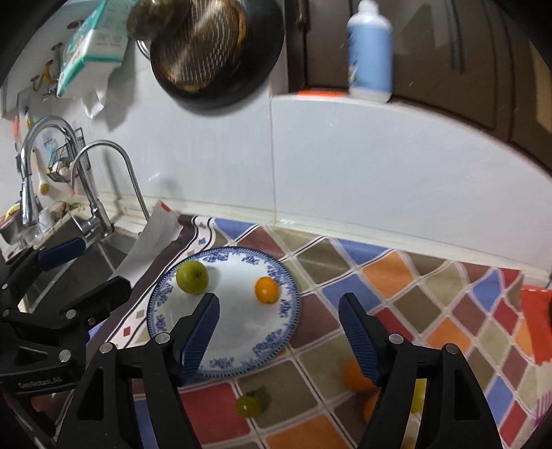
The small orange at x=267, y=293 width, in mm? Approximately 30 millimetres.
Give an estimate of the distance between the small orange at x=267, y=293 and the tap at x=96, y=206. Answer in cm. About 51.9 centimetres, straight-line.
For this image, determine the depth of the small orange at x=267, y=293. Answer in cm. I'd say 26.8 centimetres.
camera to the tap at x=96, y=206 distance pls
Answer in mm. Close to 411 millimetres.
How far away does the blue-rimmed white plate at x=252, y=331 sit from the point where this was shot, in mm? About 242 millimetres from the camera.
